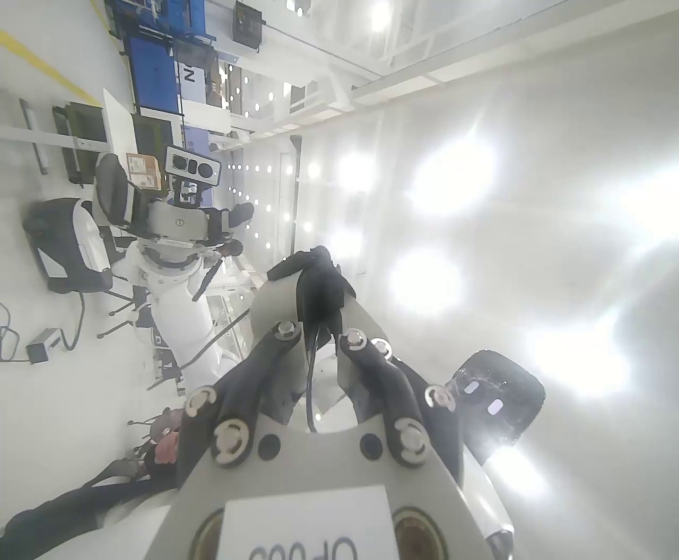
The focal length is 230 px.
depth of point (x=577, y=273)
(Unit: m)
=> about 2.75 metres
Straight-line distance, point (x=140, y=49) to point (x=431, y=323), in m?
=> about 6.57 metres
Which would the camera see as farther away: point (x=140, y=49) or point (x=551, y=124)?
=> point (x=140, y=49)
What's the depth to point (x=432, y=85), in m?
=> about 3.98 metres
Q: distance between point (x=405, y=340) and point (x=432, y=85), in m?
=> about 4.39 metres
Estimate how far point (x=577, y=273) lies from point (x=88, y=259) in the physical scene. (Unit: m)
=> about 4.72 metres
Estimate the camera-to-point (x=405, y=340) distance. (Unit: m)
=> about 4.27 metres
